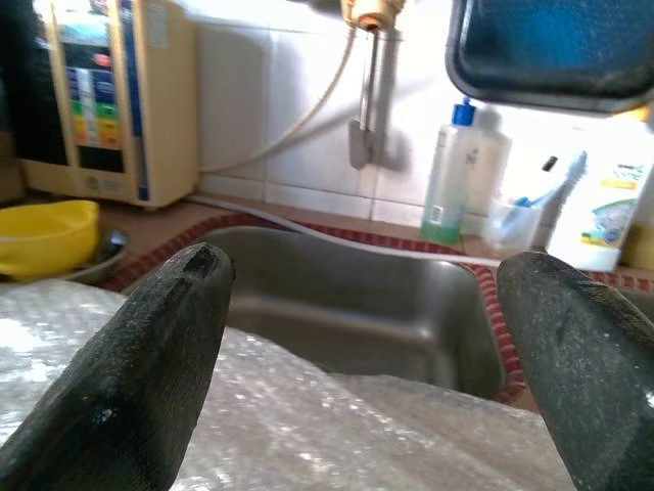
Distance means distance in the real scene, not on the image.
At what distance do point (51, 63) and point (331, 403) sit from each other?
566 mm

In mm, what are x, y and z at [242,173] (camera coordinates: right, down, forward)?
(-149, -115, 719)

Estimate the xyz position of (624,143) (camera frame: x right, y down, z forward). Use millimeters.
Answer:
(387, -123, 526)

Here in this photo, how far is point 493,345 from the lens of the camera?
0.42 meters

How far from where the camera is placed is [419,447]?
24.0 centimetres

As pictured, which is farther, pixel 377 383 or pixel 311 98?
pixel 311 98

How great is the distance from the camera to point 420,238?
2.111 ft

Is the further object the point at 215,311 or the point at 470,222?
the point at 470,222

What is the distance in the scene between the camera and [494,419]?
0.897 ft

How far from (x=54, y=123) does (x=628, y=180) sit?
782mm

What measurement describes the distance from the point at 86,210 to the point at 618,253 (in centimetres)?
70.0

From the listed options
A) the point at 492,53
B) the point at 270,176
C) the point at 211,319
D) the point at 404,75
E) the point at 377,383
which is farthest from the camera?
the point at 270,176

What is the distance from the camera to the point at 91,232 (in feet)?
1.42

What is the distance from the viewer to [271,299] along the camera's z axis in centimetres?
67.7

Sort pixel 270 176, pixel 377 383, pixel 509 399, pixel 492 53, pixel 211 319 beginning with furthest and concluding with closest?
pixel 270 176
pixel 492 53
pixel 509 399
pixel 377 383
pixel 211 319

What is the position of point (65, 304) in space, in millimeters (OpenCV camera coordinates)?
(-210, 53, 325)

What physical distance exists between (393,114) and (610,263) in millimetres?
383

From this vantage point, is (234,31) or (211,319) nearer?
(211,319)

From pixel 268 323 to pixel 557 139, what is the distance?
52.4cm

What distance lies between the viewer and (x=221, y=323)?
0.295 ft

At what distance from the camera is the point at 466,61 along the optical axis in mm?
555

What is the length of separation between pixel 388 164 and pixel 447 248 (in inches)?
6.52

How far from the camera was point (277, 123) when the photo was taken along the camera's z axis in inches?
26.73
